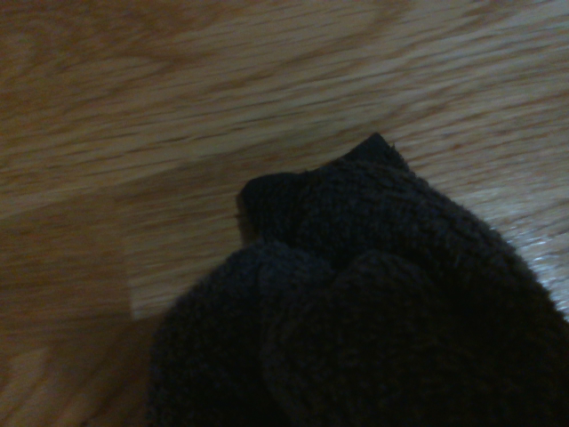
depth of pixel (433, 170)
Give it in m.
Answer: Around 0.202 m
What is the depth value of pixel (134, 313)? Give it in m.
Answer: Around 0.204 m
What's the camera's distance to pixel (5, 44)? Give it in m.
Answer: Around 0.229 m
